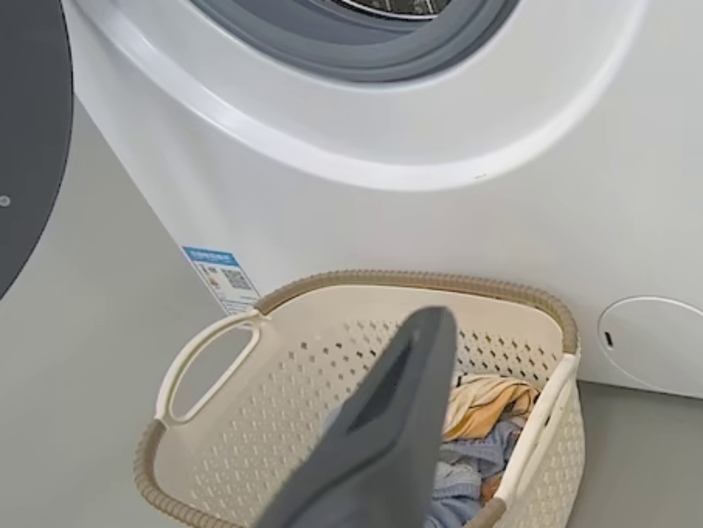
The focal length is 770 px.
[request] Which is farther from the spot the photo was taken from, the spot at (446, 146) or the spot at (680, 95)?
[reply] the spot at (446, 146)
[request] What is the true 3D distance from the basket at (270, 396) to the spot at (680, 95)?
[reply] 40.2 centimetres
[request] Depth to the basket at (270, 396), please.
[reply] 65.1 centimetres
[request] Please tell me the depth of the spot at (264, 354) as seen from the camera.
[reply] 64.7 centimetres
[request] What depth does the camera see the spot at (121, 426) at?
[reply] 82.2 centimetres
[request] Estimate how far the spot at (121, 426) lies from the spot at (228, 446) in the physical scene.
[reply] 23.5 centimetres
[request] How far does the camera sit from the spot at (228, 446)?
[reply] 62.1 centimetres
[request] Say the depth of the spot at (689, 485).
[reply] 52.1 centimetres
